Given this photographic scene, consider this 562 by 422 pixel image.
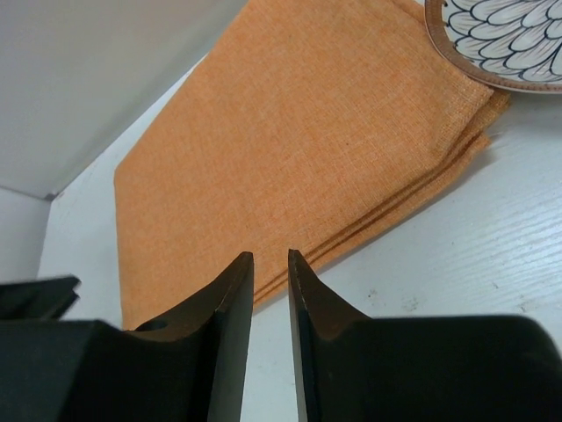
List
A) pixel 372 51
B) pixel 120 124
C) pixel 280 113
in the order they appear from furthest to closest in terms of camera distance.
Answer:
pixel 120 124 → pixel 280 113 → pixel 372 51

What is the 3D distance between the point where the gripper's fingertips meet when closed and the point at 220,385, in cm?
7.0

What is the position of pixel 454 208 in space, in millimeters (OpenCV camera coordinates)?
(120, -3, 242)

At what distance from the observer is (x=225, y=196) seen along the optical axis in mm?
388

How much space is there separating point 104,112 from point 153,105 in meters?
0.11

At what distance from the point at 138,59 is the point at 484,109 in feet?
1.70

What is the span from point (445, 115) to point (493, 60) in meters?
0.05

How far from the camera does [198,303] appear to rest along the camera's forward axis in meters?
0.09

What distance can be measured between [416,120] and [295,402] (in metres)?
0.24

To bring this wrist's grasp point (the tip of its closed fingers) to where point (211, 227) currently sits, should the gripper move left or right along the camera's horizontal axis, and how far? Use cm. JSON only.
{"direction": "left", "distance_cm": 7.4}

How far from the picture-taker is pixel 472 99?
22.3 cm

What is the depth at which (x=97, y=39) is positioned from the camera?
0.51 meters

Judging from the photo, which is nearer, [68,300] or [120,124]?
[68,300]

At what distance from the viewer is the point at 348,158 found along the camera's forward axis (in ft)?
0.96

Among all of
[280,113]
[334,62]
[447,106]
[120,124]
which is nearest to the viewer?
[447,106]

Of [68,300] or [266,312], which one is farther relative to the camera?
[68,300]

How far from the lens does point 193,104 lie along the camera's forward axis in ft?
1.60

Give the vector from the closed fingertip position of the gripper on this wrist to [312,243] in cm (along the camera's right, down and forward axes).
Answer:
(2.9, 0.5, 13.7)

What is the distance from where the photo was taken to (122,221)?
51.6 centimetres

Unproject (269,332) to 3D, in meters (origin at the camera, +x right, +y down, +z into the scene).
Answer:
(-0.012, 0.107, 0.310)

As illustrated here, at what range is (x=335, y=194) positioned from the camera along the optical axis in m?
0.29

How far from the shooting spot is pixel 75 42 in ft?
1.67

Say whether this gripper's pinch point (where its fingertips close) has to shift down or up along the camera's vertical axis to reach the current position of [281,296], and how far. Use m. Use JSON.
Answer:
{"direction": "down", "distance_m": 0.056}

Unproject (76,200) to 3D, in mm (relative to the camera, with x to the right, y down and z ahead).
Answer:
(-425, -26, 711)

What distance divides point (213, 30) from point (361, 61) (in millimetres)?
312

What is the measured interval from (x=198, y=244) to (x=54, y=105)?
0.44 m

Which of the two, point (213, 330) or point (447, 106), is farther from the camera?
point (447, 106)
